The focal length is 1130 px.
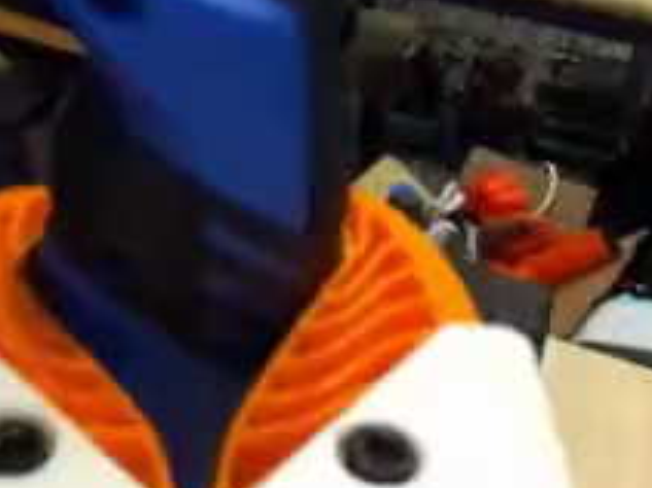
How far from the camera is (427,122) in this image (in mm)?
2977

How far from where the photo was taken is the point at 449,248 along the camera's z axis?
3.522ft

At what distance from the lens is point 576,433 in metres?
0.872

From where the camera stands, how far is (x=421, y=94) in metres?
3.148
